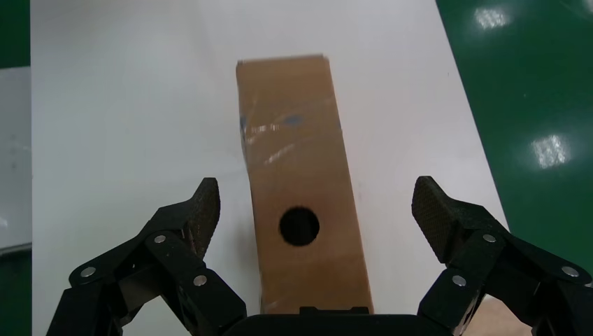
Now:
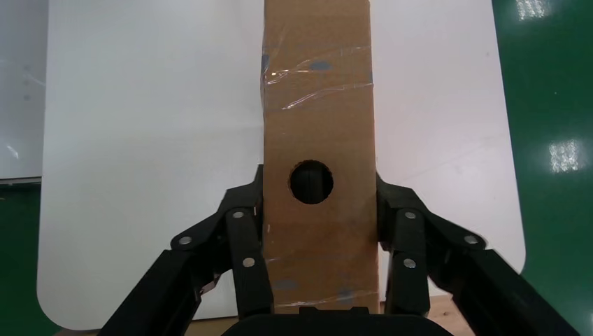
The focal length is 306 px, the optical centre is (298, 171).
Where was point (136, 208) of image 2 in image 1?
hidden
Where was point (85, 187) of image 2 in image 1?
[80, 249]
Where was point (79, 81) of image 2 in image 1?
[66, 146]
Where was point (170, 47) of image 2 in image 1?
[152, 103]
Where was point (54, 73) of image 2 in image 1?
[42, 141]
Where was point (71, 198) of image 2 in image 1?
[66, 262]
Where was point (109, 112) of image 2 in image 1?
[98, 172]
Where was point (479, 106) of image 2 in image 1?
[453, 119]
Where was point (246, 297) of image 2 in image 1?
on the gripper
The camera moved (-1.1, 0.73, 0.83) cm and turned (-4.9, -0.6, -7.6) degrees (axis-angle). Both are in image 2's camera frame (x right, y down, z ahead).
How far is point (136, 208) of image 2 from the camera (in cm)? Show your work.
Match in image 1: hidden, so can't triangulate
Depth by eye ≈ 34.5 cm
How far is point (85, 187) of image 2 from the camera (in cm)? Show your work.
Match in image 1: (80, 249)
Lens distortion: small
Corrected for the turn = (80, 249) rotated by (4.9, 0.6, 7.6) degrees = (81, 193)
Parallax in y = 193 − 187 = 6 px, too small to triangulate
Depth by eye ≈ 34.4 cm
